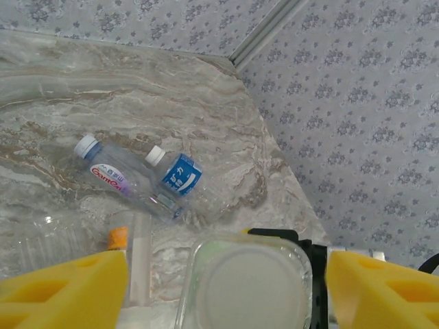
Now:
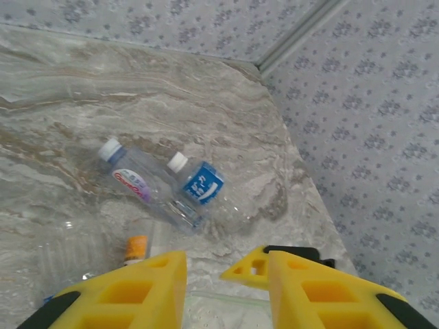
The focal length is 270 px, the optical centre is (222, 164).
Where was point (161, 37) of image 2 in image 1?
[133, 34]
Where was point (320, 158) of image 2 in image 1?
[297, 147]
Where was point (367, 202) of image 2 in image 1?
[343, 186]
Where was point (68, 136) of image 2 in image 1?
[43, 135]
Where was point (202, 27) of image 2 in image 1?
[174, 22]
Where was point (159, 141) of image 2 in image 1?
[136, 136]
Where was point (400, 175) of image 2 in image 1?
[372, 158]
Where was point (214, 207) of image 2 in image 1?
[194, 197]
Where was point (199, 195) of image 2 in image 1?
[178, 186]
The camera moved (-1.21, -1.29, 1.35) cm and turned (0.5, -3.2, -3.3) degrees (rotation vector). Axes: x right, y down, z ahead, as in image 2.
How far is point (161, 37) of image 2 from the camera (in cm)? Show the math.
Same point in image 1: (133, 34)
Lens distortion: small
Without the rotation = (133, 34) rotated by (-0.5, 3.2, 3.3) degrees = (157, 35)
Shift in x = 157 - 161 = -4 px, too small to triangulate
Depth by eye ≈ 57.0 cm
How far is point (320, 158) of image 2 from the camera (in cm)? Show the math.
Same point in image 1: (297, 147)
Lens distortion: small
Without the rotation = (297, 147) rotated by (-0.5, 3.2, 3.3) degrees = (314, 154)
Shift in x = 314 - 320 = -6 px, too small to triangulate
Depth by eye ≈ 77.3 cm
